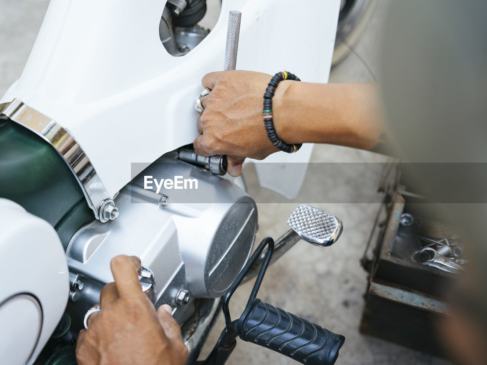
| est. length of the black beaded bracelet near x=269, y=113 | 8 cm |
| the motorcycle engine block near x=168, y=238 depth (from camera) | 55 cm |
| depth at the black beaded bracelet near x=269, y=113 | 57 cm |
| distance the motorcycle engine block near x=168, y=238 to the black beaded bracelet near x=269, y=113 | 17 cm |
